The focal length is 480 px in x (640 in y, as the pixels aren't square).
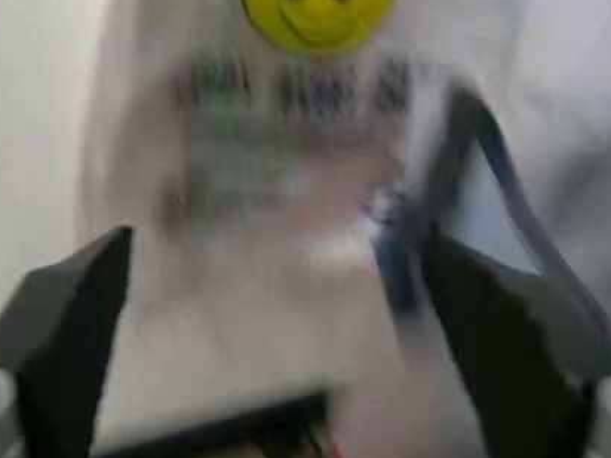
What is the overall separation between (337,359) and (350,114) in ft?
0.761

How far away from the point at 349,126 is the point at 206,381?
22.9 cm

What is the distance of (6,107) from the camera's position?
0.294 m

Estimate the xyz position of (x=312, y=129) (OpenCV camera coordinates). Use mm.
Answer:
(4, -55, 368)

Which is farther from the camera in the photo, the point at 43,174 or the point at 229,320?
the point at 229,320

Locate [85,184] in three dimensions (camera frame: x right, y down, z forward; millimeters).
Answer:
(-136, -21, 284)

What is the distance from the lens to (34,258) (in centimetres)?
33.7

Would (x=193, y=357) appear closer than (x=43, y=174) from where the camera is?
No

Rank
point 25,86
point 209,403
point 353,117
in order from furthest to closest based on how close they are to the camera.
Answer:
point 209,403 > point 353,117 > point 25,86

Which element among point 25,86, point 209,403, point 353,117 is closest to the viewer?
point 25,86

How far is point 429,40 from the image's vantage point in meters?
0.375

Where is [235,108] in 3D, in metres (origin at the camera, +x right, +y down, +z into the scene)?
(-0.051, -0.064, 0.345)

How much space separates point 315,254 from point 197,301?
0.105m

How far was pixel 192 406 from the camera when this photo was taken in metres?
0.464

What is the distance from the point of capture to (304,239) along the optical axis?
403 mm

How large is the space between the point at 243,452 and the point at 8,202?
0.311 m

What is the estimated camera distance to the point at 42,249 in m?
0.338

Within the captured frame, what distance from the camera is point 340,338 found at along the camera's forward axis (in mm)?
521

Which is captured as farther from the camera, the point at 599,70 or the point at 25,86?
the point at 599,70

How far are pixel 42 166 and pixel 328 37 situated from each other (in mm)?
211

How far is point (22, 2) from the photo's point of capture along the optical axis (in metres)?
0.279

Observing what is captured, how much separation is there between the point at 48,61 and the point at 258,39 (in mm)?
140

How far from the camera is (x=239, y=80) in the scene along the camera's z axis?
338 mm
